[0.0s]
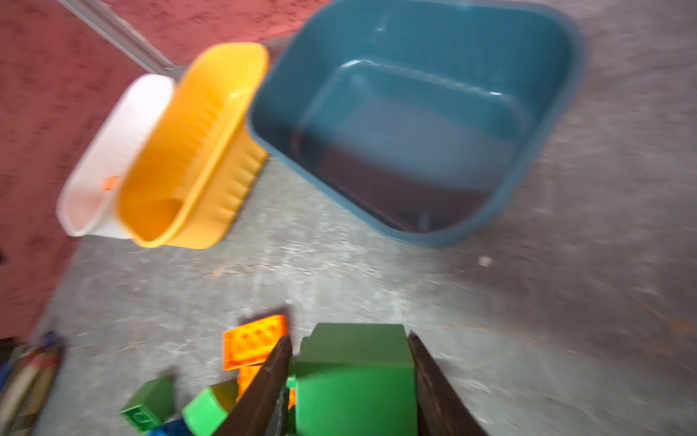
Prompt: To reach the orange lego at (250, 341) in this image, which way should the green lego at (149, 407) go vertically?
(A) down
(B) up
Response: B

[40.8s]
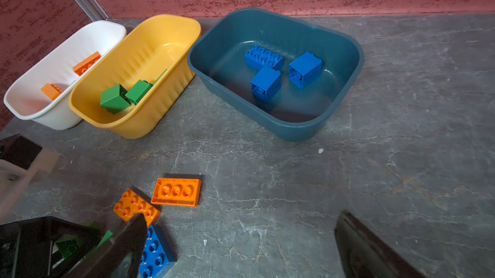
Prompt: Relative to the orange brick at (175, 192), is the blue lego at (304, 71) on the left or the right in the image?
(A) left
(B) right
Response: B

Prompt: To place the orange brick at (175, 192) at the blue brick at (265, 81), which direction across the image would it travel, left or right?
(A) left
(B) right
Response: B

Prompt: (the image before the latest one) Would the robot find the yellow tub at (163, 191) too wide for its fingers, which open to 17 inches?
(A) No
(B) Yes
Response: A

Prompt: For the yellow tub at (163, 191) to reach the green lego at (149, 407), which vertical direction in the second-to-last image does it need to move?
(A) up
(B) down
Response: B

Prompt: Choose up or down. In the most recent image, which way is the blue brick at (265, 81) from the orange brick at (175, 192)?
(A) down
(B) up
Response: B

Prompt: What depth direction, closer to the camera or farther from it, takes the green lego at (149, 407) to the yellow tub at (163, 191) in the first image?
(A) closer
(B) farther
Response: B

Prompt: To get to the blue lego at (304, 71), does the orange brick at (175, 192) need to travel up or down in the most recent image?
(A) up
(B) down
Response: A

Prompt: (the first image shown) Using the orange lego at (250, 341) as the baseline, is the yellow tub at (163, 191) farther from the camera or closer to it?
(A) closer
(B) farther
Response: B

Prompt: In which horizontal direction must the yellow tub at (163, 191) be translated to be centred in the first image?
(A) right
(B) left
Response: A

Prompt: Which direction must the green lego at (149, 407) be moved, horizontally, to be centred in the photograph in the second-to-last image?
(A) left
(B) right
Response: B

